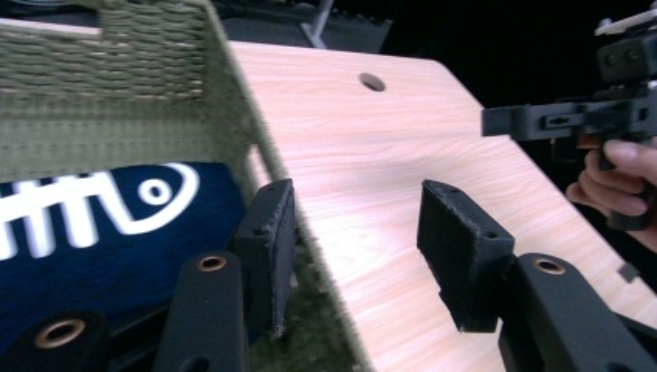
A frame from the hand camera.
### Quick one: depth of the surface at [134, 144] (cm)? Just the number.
31.6

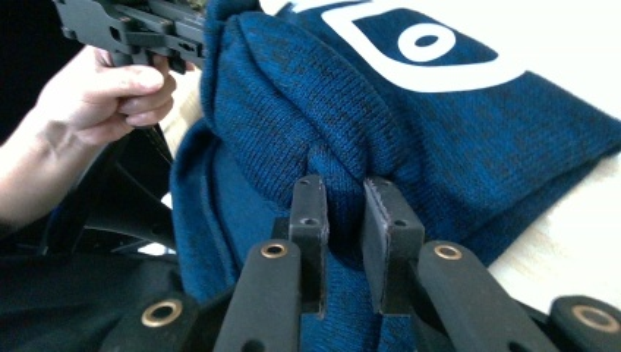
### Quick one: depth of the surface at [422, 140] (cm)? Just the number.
12.4

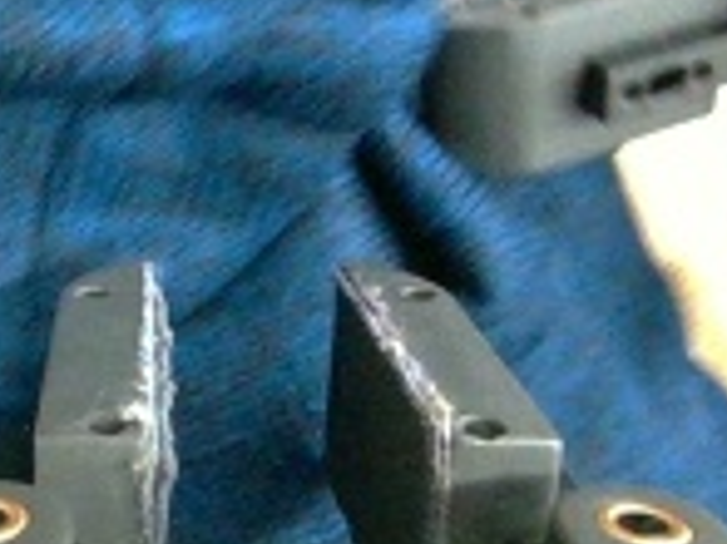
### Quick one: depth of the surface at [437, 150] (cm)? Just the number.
16.0

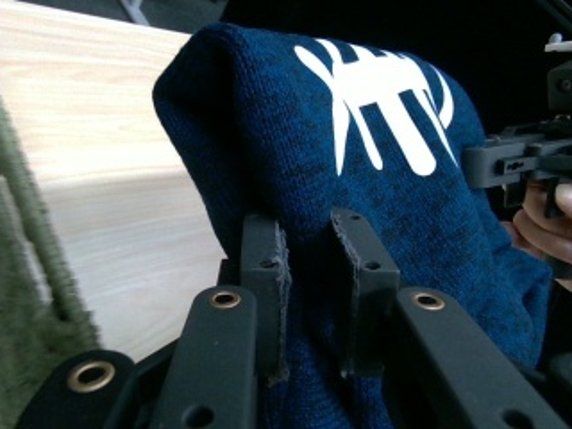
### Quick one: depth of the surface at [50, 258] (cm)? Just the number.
14.6

